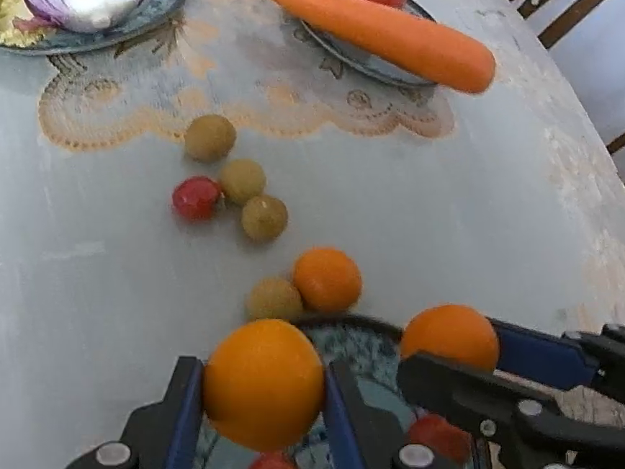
Query: Dragging the carrot to the right in the image: away from the centre or toward the centre?
Result: Away from the centre
Query: Starting your eye at the carrot in the image and moving it to the orange at x=263, y=385, does your gaze move left or right?
Result: Left
Query: If this scene were split into depth-ordered layers for compositing, would the layer for the carrot sit above the layer for the orange at x=263, y=385?
Result: No
Query: Pulled directly away from the camera, would the carrot lead the way ahead of the orange at x=263, y=385?
Result: Yes
